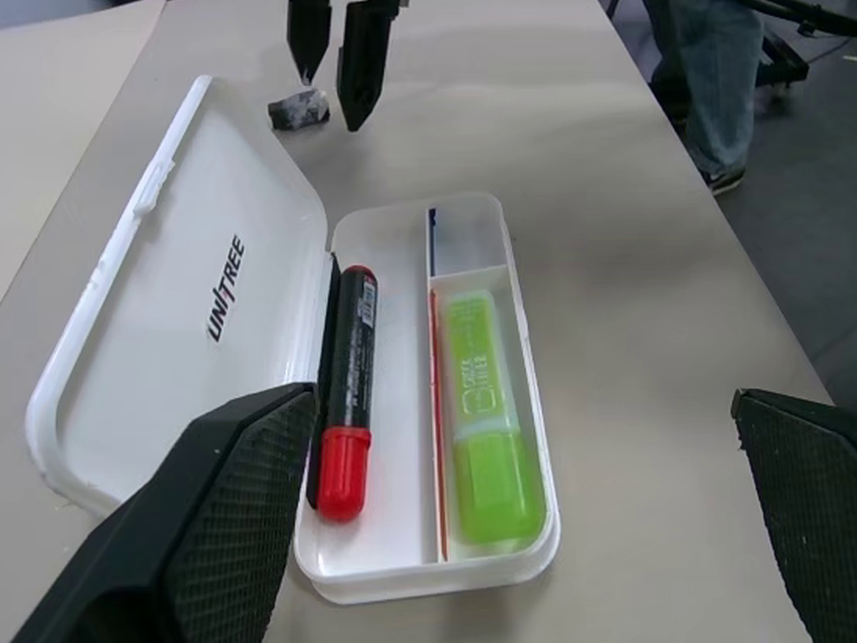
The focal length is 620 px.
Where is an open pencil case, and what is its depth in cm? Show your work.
Position in the image: (175, 323)
Endpoints: (96, 270), (549, 464)
Apparent size = √((549 - 96)² + (464 - 270)²) = 493 px
Real size ≈ 13.6 cm
Distance = focal length · real size / apparent size = 620 · 13.6 / 493 = 17.1 cm
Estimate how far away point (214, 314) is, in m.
0.193
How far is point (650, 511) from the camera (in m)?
0.192
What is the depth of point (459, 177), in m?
0.333
